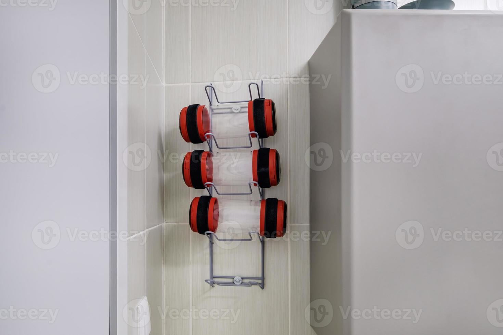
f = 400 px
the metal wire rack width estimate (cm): 15
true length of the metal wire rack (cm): 50
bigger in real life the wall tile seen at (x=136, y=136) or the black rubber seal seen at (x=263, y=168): wall tile
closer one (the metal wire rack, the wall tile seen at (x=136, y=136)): wall tile
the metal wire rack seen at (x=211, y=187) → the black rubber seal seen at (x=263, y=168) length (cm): 17
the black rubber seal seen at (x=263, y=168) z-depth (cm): 100
